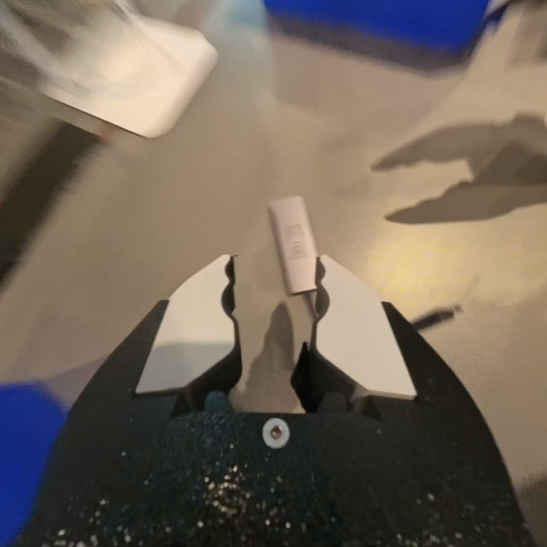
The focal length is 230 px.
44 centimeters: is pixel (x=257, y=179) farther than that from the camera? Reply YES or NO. NO
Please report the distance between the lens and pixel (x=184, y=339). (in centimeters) It's roughly 8 centimeters from the lens.
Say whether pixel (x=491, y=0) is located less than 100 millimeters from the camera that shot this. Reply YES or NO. NO
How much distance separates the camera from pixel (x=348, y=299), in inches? 4 inches from the camera.
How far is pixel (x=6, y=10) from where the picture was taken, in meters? Around 0.23 meters.
